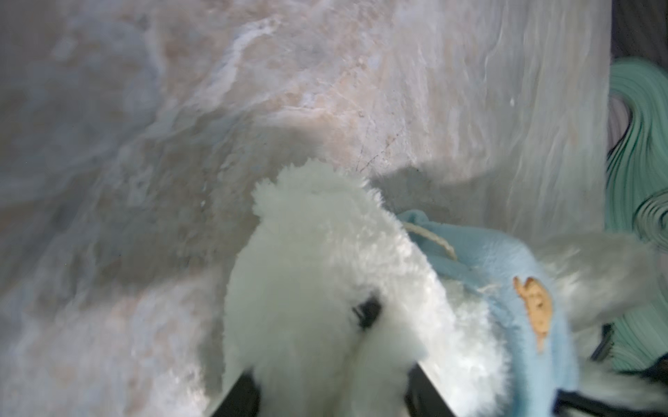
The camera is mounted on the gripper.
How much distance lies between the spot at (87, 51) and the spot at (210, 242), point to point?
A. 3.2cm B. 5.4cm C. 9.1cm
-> C
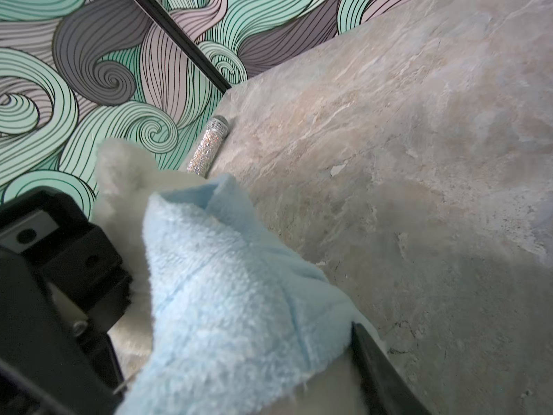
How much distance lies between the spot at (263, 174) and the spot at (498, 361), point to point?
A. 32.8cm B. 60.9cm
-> A
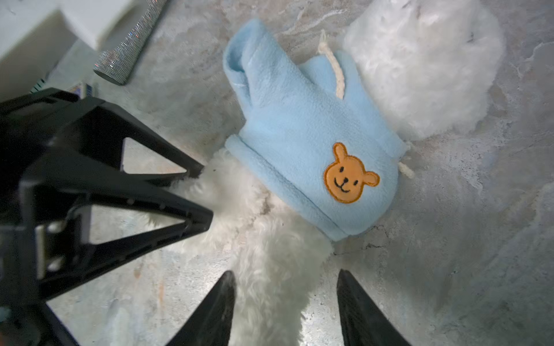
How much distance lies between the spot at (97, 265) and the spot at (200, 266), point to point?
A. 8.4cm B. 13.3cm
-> B
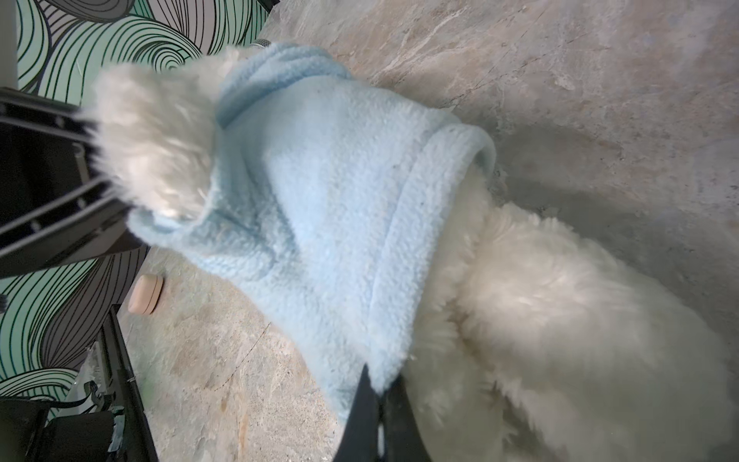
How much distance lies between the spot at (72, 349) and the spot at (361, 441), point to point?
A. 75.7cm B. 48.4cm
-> A
